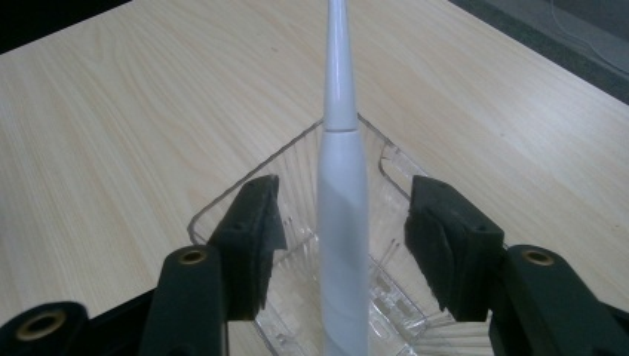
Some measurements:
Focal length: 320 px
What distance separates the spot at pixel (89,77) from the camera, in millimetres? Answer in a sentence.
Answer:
The estimated depth of the spot at pixel (89,77) from the camera is 328 mm.
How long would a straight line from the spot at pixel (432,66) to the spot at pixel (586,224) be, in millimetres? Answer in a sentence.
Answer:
A string stretched from the spot at pixel (432,66) to the spot at pixel (586,224) would measure 190 mm.
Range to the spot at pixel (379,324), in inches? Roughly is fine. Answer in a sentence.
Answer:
The range from the camera to the spot at pixel (379,324) is 8 in.
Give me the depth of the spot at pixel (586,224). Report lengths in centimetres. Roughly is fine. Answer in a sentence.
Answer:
From the lens, the spot at pixel (586,224) is about 24 cm away.
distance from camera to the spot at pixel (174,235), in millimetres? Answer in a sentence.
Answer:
The spot at pixel (174,235) has a depth from the camera of 243 mm.
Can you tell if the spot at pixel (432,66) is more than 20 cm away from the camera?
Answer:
Yes
